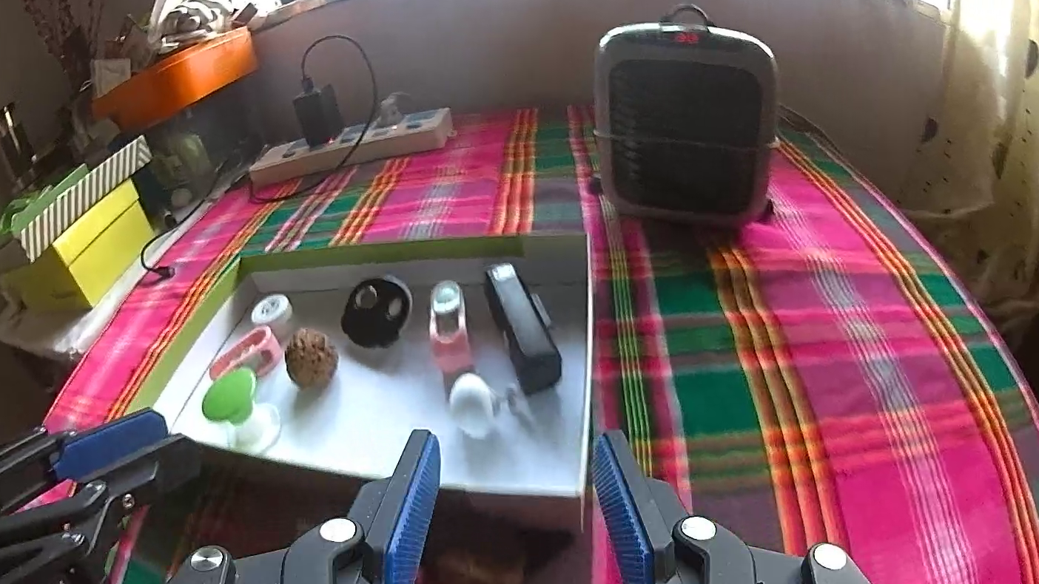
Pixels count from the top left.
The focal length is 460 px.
To fix the centring error on the pink-and-green plaid cloth at 805,370, should the camera be rotated right or left? Answer in JSON.
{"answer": "right"}
Turned upside down by a half turn, would the image show the walnut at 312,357 in its right half? Answer in JSON.
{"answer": "yes"}
A vertical line starts at the photo's centre and slides sideways. To cross the walnut before reaching a side edge, which way should it slide, right or left? Answer in JSON.
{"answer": "left"}
